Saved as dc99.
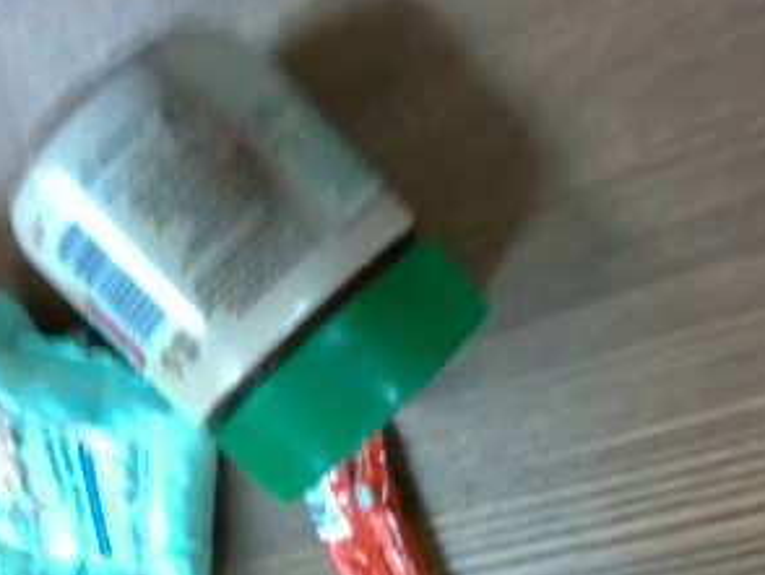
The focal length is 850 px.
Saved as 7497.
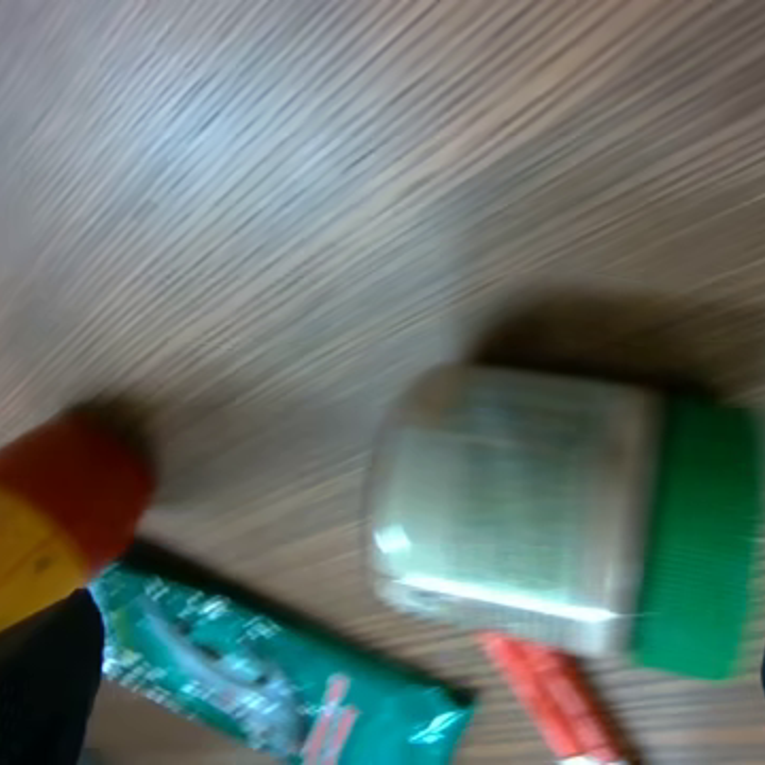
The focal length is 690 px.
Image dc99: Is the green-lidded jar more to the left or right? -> Left
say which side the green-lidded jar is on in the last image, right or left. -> Right
